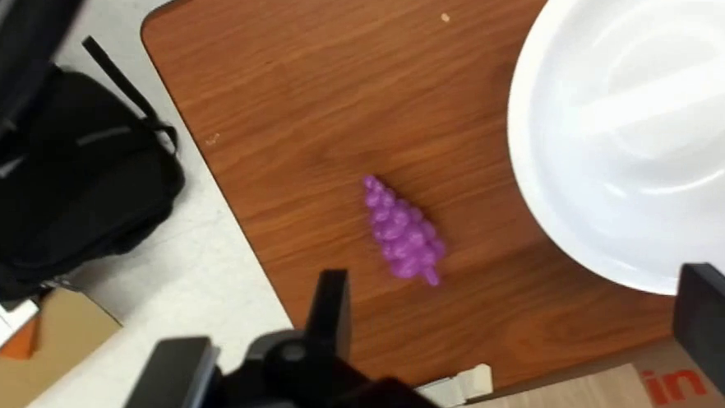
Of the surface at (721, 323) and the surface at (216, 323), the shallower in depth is the surface at (721, 323).
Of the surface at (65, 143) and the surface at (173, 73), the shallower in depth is the surface at (173, 73).
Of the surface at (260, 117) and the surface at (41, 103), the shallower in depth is the surface at (260, 117).
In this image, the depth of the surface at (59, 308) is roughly 125 centimeters.
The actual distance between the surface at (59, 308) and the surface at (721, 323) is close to 132 centimeters.
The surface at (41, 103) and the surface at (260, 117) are 86 centimeters apart.
